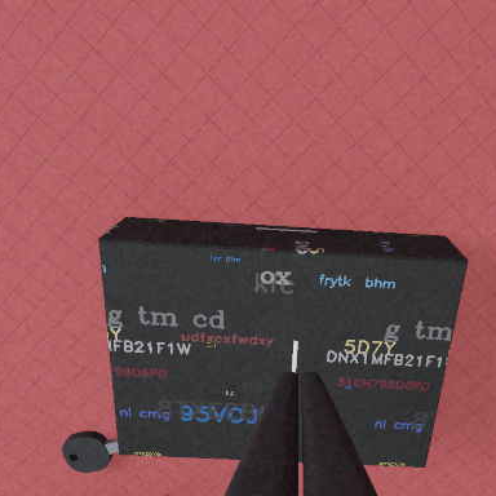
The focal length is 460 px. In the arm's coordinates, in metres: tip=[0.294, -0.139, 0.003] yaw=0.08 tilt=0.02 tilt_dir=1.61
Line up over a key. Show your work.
Key: at (89, 451)
Going straight down, the gripper lands at: (299, 350)
Offset right in the picture: about -0.094 m
Offset up in the picture: about -0.066 m
Picture right, in the arm's axes = (cos(yaw), sin(yaw)) = (cos(0.08), sin(0.08)) = (0.997, 0.080)
Picture up, in the arm's axes = (-sin(yaw), cos(yaw)) = (-0.080, 0.997)
Move = offset right * picture right + offset up * picture up = -0.094 * (0.997, 0.080) + (-0.066) * (-0.080, 0.997) = (-0.088, -0.073) m
Target = tip + move = (0.294, -0.139) + (-0.088, -0.073) = (0.206, -0.212) m
Distance to move = sqrt((-0.088)^2 + (-0.073)^2) = 0.114 m
Lined up already (within 0.02 m)? 0.114 >= 0.02, so no
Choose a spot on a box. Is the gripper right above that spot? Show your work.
Box: at (268, 318)
Going straight down, the gripper lands at: (299, 350)
Offset right in the picture: about -0.010 m
Offset up in the picture: about 0.013 m
Picture right, in the arm's axes = (cos(yaw), sin(yaw)) = (cos(0.08), sin(0.08)) = (0.997, 0.080)
Picture up, in the arm's axes = (-sin(yaw), cos(yaw)) = (-0.080, 0.997)
Move = offset right * picture right + offset up * picture up = -0.010 * (0.997, 0.080) + 0.013 * (-0.080, 0.997) = (-0.011, 0.012) m
Target = tip + move = (0.294, -0.139) + (-0.011, 0.012) = (0.283, -0.127) m
Distance to move = sqrt((-0.011)^2 + 0.012^2) = 0.016 m
Lined up (within 0.02 m)? 0.016 < 0.02, so yes
